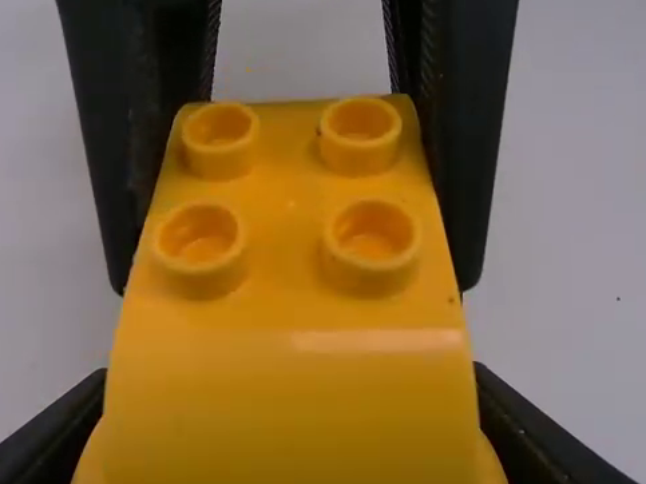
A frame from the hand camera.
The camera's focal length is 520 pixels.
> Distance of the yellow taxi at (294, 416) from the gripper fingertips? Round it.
The fingertips are 5 cm from the yellow taxi at (294, 416).
